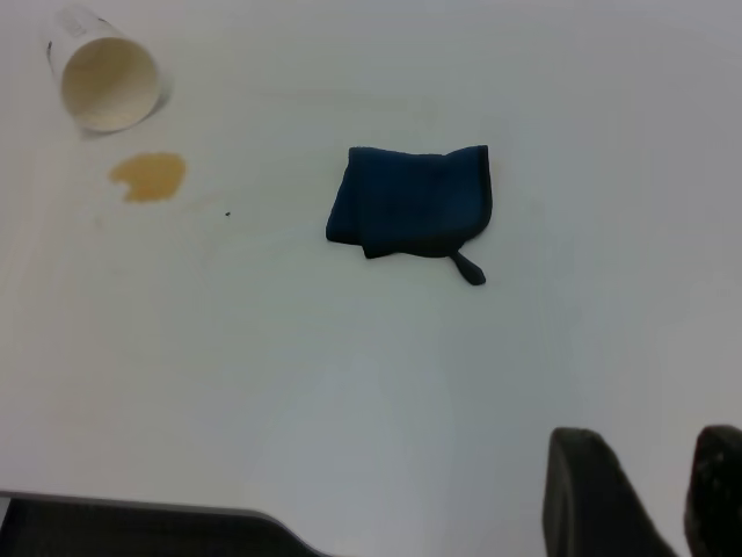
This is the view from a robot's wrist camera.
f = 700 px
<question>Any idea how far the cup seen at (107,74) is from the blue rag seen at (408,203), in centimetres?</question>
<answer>Approximately 31.6 centimetres.</answer>
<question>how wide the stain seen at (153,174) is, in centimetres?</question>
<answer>Approximately 6.6 centimetres.</answer>
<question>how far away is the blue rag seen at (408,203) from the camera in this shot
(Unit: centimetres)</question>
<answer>Approximately 57.8 centimetres.</answer>
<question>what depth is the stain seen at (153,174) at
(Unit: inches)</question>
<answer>Approximately 25.2 inches.</answer>
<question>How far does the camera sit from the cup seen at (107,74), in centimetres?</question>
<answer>Approximately 66.3 centimetres.</answer>
